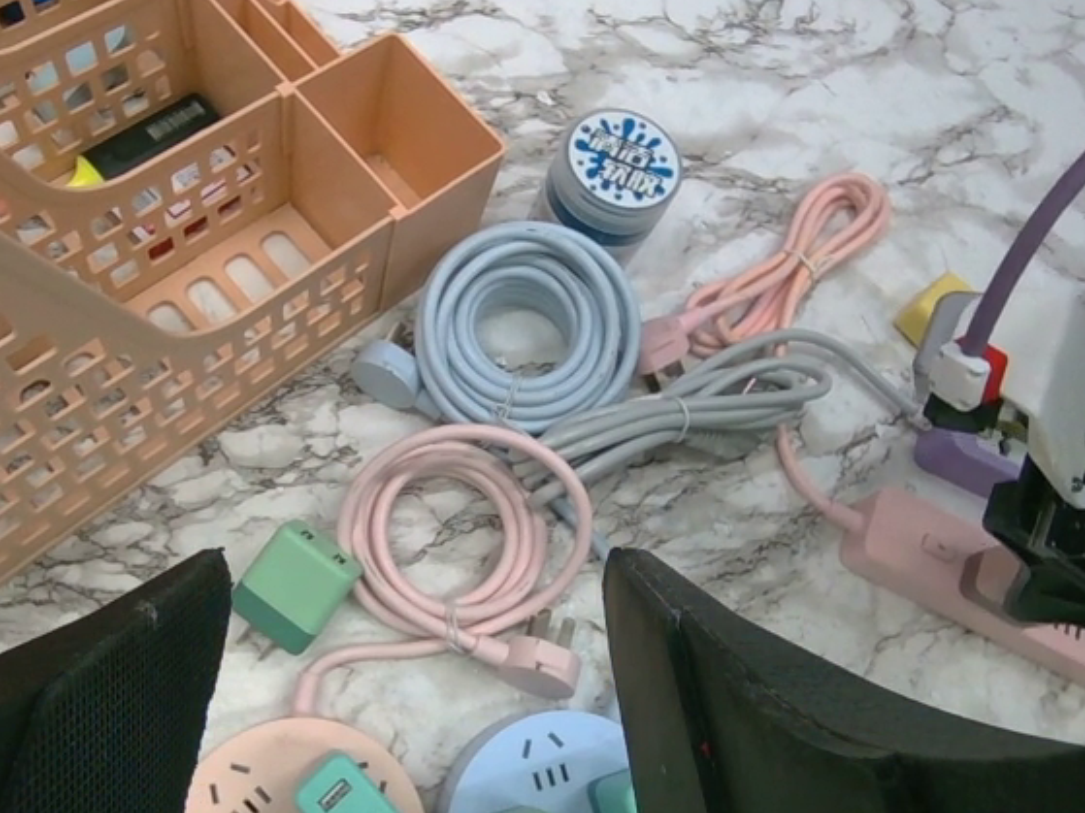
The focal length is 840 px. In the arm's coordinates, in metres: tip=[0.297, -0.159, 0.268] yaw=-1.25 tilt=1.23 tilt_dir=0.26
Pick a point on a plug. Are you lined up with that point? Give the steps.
Plug: at (297, 579)
Spot straight below the gripper: (343, 691)
Gap right in the picture ≈ -0.023 m
Gap up in the picture ≈ 0.044 m
Picture right, in the arm's axes = (cos(yaw), sin(yaw)) = (cos(-1.25), sin(-1.25)) = (0.315, -0.949)
Picture up, in the arm's axes = (-sin(yaw), cos(yaw)) = (0.949, 0.315)
Move = gap right * picture right + gap up * picture up = -0.023 * (0.315, -0.949) + 0.044 * (0.949, 0.315) = (0.035, 0.036) m
Goal = tip + move = (0.297, -0.159) + (0.035, 0.036) = (0.332, -0.123) m
Length of the move = sqrt(0.035^2 + 0.036^2) = 0.050 m
Lined up (within 0.02 m)? 0.050 >= 0.02, so no
